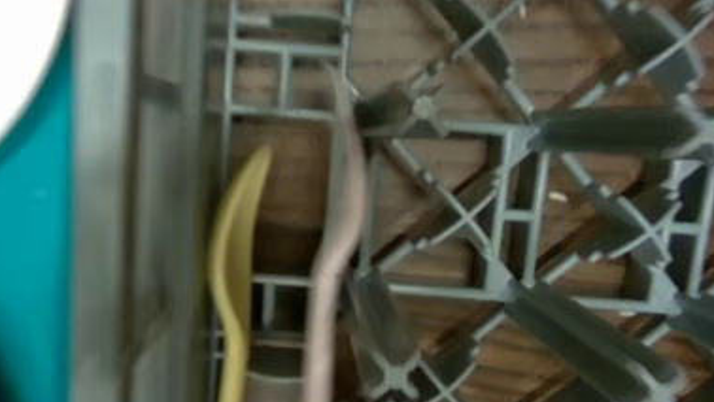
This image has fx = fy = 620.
[request] hey which is further back, the spot at (403, 336) or the spot at (342, 344)
[reply] spot at (342, 344)
[request] checking depth order, the spot at (597, 114) or the spot at (29, 159) nearer the camera?
[reply] spot at (597, 114)
[request] How far is it from the spot at (403, 336) over to the spot at (597, 114), in mm? Number only.
[reply] 77
[request] If you measured straight from the spot at (29, 159) to the spot at (176, 370) with a ruler, what would you get, in mm? Number only.
[reply] 97
